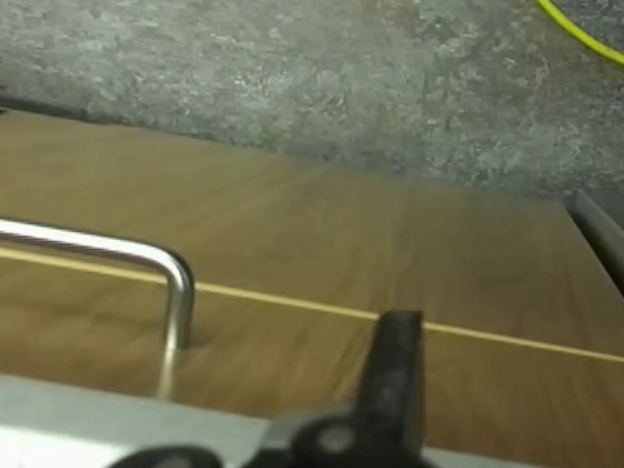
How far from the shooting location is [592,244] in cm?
64.5

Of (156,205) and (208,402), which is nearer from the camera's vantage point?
(208,402)

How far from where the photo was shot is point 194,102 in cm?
102.2

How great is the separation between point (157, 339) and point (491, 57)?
71.8 centimetres

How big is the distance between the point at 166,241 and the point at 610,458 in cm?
25.7

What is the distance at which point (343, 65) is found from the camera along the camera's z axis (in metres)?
0.984

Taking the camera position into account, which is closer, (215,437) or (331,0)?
(215,437)

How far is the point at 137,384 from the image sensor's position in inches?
10.47

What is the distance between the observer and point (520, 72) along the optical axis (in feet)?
3.116

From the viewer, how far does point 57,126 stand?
860mm

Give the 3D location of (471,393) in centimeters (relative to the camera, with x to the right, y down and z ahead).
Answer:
(4.9, 4.9, 28.9)

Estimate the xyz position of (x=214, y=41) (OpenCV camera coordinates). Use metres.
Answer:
(-0.096, -0.199, 1.008)

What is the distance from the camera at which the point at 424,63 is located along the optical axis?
0.968m

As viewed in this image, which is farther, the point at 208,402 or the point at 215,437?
the point at 208,402

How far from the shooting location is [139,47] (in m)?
1.025

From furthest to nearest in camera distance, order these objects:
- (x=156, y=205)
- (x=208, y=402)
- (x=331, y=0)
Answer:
(x=331, y=0) > (x=156, y=205) > (x=208, y=402)

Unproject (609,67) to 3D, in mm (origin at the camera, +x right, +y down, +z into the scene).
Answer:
(303, -171, 932)

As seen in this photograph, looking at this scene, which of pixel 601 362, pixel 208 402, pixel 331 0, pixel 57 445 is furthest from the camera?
pixel 331 0

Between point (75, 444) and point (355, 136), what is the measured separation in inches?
32.11

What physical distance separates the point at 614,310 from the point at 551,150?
539 mm

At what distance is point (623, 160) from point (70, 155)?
54.5cm

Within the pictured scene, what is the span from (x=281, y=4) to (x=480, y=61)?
0.211m

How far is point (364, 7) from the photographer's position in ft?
3.191
